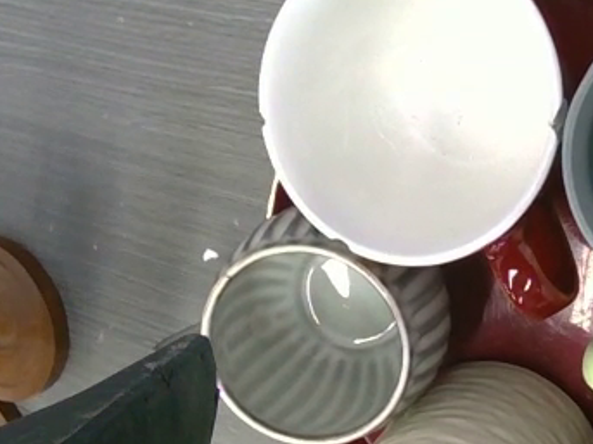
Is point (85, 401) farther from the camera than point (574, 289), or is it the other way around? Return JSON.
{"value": "point (574, 289)"}

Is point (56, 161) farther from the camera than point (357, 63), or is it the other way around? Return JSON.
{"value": "point (56, 161)"}

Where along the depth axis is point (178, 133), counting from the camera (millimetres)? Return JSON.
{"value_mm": 417}

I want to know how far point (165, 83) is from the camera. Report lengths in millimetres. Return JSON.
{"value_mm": 416}

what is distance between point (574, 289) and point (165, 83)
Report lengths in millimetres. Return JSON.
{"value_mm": 249}

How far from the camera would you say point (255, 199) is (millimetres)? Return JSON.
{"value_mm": 399}

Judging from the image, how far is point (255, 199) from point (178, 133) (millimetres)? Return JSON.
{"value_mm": 56}

